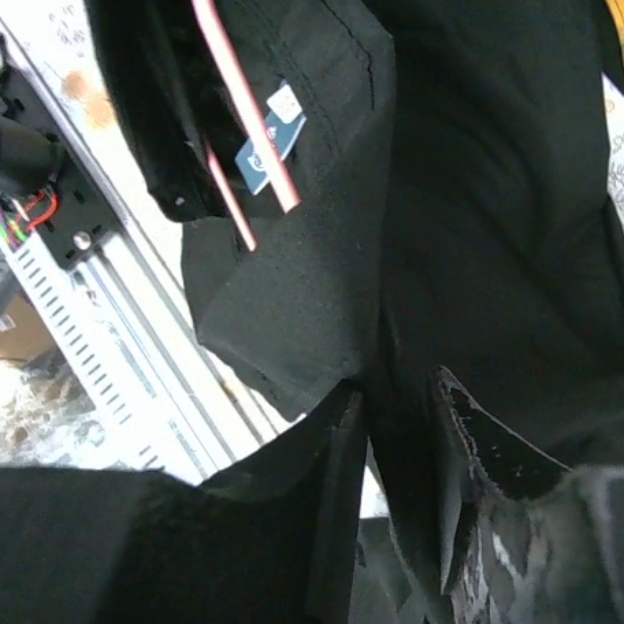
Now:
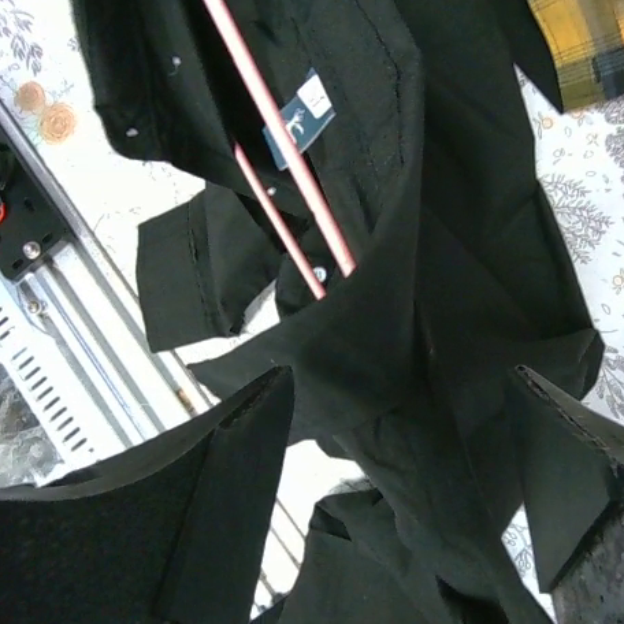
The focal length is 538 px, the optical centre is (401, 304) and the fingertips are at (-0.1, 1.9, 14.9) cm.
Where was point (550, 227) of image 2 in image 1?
[618, 245]
